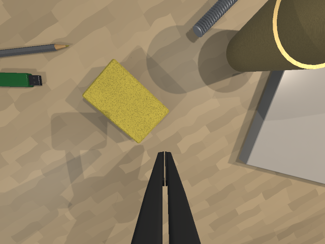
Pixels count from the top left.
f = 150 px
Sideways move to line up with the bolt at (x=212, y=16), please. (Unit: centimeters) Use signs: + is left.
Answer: -5.4
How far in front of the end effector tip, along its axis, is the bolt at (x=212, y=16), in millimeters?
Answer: 116
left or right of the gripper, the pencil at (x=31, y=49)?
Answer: left
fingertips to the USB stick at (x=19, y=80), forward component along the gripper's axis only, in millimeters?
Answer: 83
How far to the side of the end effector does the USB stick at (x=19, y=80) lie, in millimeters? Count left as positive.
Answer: 174
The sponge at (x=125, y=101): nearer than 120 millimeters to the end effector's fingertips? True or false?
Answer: true
